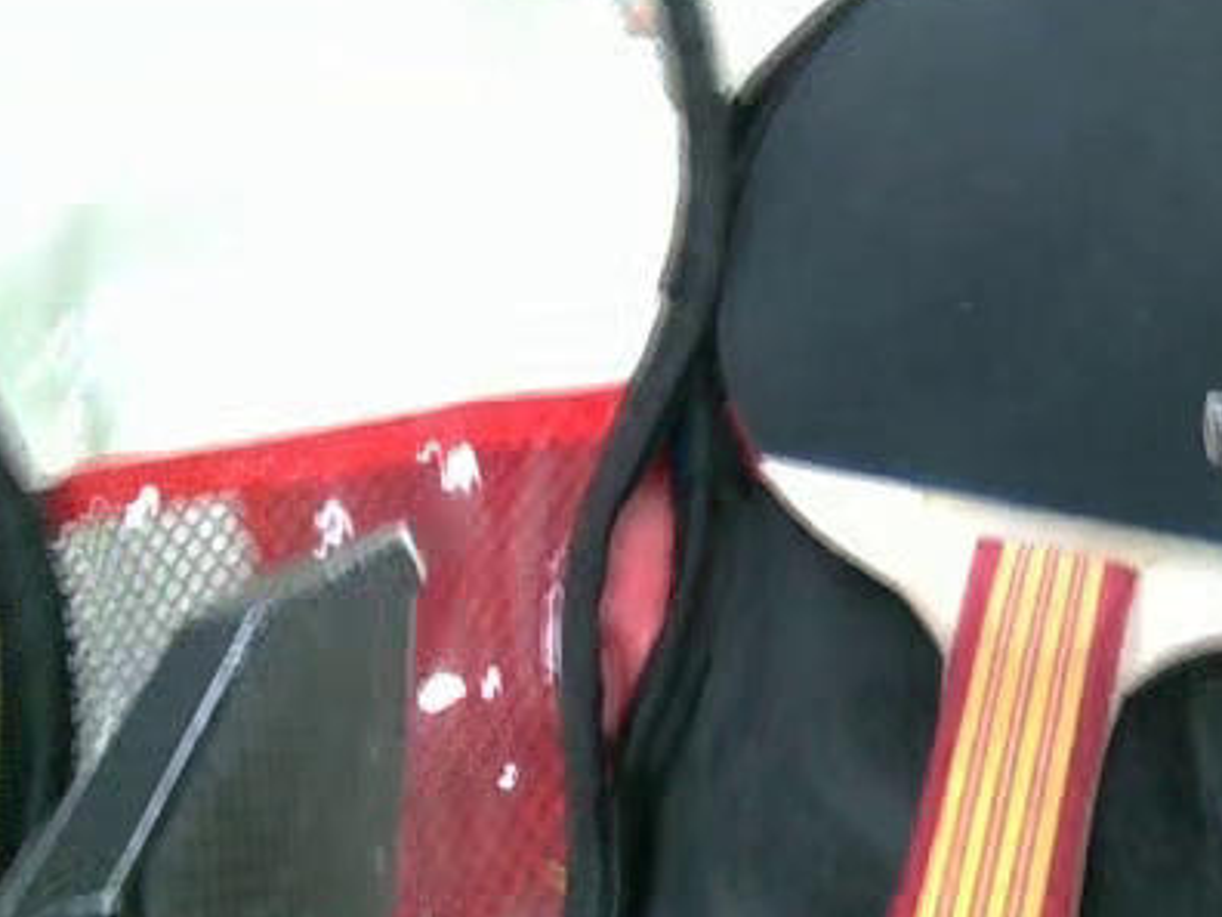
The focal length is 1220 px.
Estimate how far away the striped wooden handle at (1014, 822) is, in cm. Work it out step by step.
Physical size ≈ 2.5 cm
Edges: (925, 799), (1086, 842)
Size in pixels = √((1086 − 925)² + (842 − 799)²) = 167 px
Depth = focal length × physical size / size in pixels = 1220 × 2.5 / 167 = 18.3 cm
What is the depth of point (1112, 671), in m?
0.193
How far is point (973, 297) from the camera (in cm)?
22.5
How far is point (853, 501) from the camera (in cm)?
21.3
